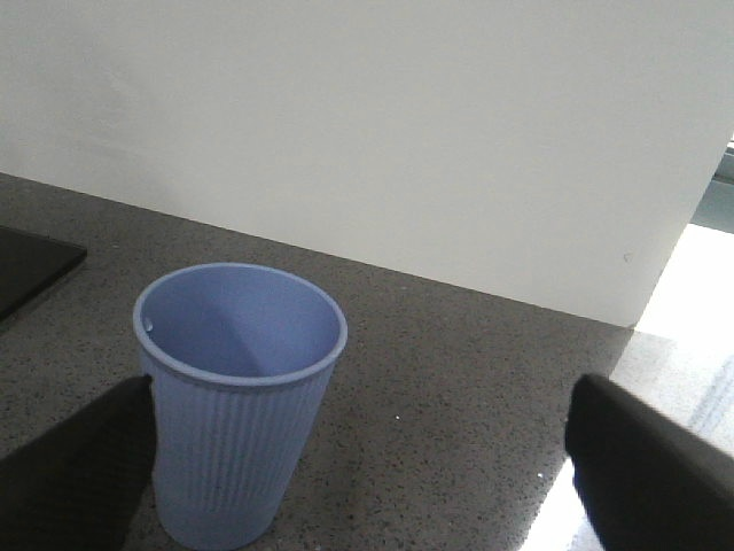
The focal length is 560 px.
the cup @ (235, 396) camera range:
19.6cm
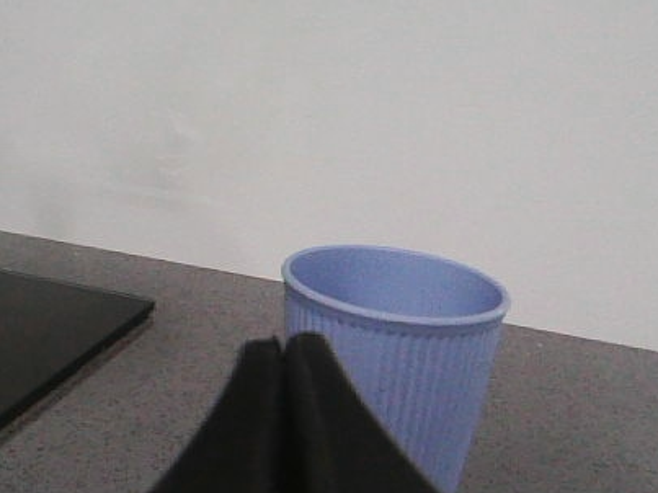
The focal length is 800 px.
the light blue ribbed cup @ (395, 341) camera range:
26.1cm
